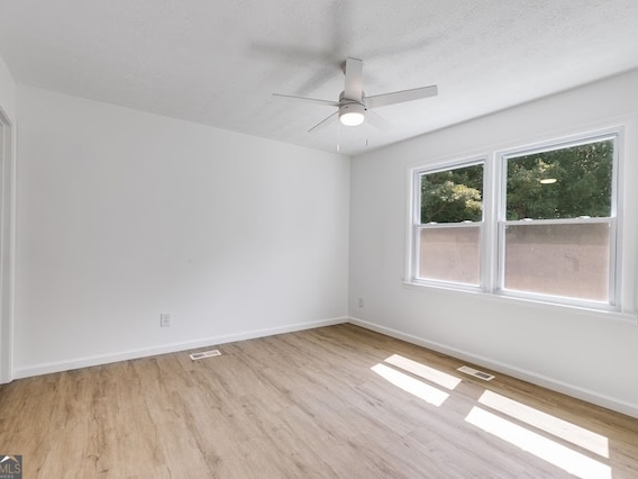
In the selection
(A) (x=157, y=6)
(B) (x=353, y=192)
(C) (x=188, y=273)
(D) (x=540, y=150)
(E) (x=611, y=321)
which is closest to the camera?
(A) (x=157, y=6)

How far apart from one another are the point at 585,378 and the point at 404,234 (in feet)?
7.19

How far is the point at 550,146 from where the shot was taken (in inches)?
117

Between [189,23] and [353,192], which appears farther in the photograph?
[353,192]

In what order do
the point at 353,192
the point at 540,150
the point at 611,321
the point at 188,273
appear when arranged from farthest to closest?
the point at 353,192 > the point at 188,273 > the point at 540,150 > the point at 611,321

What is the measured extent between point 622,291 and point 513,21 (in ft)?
6.98

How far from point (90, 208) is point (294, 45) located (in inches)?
97.2

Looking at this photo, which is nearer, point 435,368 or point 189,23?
point 189,23

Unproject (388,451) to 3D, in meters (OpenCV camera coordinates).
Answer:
(0.42, 1.30, 1.97)

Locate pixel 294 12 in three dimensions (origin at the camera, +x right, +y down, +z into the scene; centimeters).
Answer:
(-14, -132, 186)

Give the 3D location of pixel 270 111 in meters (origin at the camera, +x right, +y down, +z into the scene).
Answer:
(-0.51, -1.32, 3.30)

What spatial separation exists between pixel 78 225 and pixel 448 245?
12.9ft

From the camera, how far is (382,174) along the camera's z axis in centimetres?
448

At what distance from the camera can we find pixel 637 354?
243 cm

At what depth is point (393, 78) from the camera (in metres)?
2.61

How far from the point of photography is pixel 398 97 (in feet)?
7.37

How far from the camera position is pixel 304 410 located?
94.6 inches

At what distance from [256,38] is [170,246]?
7.60 ft

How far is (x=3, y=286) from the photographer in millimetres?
2624

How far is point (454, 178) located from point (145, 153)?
3445 mm

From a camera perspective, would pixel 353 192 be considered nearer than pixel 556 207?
No

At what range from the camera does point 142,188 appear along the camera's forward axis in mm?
3321

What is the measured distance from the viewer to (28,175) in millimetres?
2793
